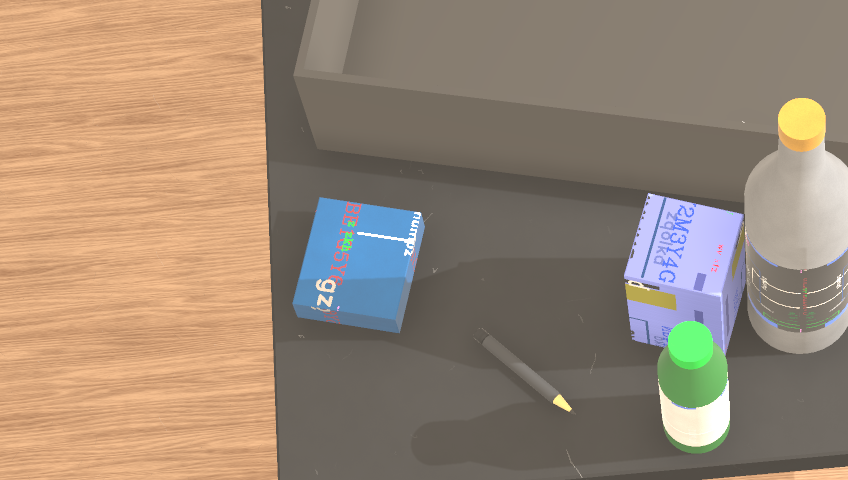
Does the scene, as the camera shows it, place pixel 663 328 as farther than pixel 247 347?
No

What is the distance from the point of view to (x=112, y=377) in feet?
9.771

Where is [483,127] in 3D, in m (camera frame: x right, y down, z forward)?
(0.044, -0.082, 2.113)

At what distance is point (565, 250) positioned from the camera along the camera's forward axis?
2.145 meters

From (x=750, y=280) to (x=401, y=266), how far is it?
0.264m

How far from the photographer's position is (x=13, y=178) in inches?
121.60

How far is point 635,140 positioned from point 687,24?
163 millimetres

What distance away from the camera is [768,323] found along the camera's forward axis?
6.760ft

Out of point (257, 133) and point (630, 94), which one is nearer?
point (630, 94)

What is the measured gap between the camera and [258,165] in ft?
10.044

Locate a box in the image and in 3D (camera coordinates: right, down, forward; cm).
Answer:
[359, 265], at (-4.8, 1.9, 212.9)

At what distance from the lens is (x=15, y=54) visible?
3152mm

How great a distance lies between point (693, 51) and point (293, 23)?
0.313 metres

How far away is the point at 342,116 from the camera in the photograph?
7.029ft

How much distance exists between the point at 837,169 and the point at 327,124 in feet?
1.411

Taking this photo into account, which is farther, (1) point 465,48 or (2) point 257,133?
(2) point 257,133

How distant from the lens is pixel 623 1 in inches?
87.55

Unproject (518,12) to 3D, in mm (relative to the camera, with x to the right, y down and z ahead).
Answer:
(73, -176, 2230)
